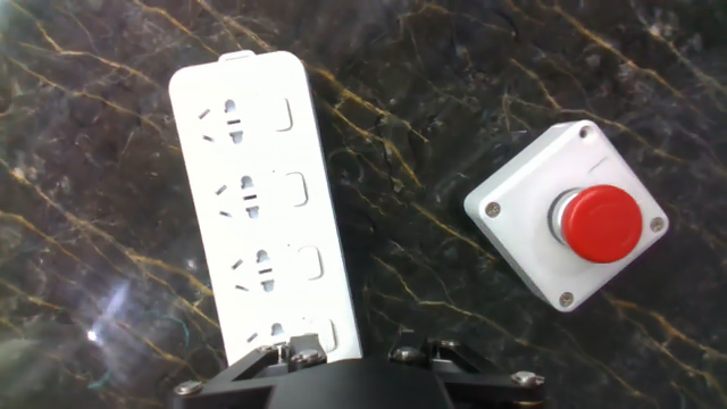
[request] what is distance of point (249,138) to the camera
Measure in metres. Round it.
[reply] Looking through the camera, point (249,138) is about 0.28 metres away.
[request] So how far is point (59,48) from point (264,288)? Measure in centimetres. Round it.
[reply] Point (59,48) and point (264,288) are 18 centimetres apart.
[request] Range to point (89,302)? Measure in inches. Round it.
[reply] Relative to the camera, point (89,302) sits at a depth of 12 inches.
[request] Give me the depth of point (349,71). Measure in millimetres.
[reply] Point (349,71) appears at a camera distance of 307 millimetres.
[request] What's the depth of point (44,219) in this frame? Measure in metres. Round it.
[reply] The range from the camera to point (44,219) is 0.30 metres.
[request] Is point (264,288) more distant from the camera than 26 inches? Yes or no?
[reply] No.
